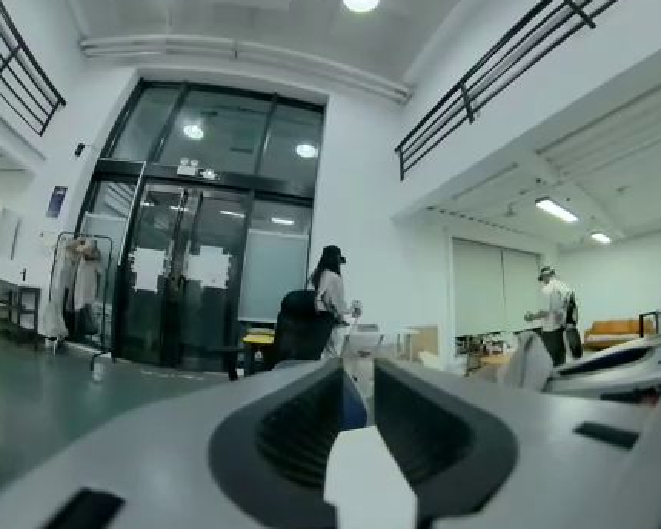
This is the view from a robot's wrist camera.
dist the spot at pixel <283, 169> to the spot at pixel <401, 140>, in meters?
1.95 m
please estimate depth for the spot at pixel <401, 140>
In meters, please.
3.31 m
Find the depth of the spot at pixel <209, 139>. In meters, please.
3.14 m
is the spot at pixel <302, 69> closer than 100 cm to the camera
No
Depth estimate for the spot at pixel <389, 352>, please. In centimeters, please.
289 cm
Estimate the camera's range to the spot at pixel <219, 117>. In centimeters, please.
320 cm
